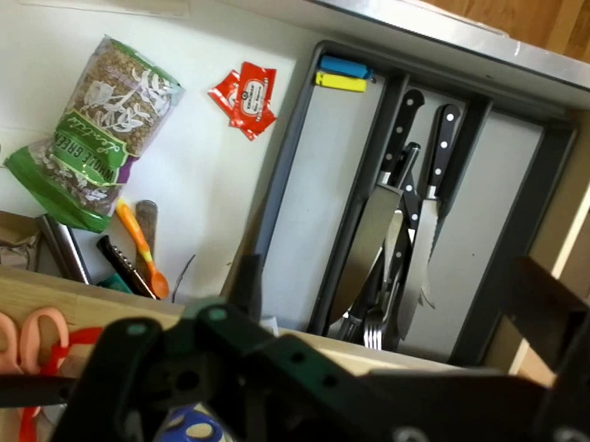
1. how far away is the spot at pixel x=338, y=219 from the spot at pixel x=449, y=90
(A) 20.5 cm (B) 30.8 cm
(A)
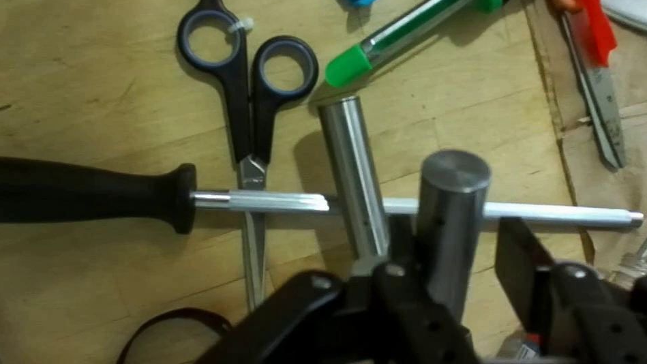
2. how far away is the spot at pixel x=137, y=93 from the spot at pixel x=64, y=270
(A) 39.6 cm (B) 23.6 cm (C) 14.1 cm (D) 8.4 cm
(D)
